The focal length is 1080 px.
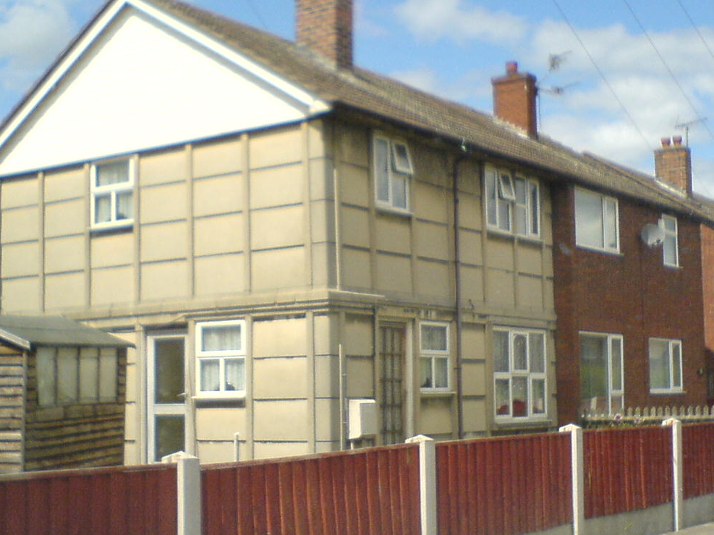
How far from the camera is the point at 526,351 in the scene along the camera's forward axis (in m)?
18.4

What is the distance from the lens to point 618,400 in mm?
20793

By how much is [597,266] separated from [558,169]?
237 cm

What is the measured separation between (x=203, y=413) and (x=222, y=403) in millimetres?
386

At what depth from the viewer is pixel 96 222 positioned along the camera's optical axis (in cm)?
1688

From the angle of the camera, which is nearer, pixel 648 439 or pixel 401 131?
pixel 648 439

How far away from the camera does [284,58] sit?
54.5 ft

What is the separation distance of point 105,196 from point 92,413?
4.29 meters

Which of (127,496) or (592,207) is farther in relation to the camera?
(592,207)

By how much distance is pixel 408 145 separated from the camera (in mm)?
16118

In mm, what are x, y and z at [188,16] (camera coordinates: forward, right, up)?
(16166, -2474, 3688)

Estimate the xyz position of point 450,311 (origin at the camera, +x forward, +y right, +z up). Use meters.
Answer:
(16.51, 1.43, -0.68)

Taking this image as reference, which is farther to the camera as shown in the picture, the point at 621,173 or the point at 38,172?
the point at 621,173

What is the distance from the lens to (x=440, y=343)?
16381 millimetres

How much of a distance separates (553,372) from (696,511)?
5672 mm

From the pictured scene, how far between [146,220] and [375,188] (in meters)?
3.52

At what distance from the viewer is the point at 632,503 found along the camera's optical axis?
474 inches

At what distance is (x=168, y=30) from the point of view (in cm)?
1636

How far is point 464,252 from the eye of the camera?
56.0 ft

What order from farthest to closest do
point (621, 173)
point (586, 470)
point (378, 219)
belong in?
point (621, 173), point (378, 219), point (586, 470)

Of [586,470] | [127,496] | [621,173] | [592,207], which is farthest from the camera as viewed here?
[621,173]

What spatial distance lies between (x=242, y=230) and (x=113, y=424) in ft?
10.4

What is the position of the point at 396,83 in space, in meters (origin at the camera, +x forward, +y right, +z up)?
(21.31, 0.77, 3.59)
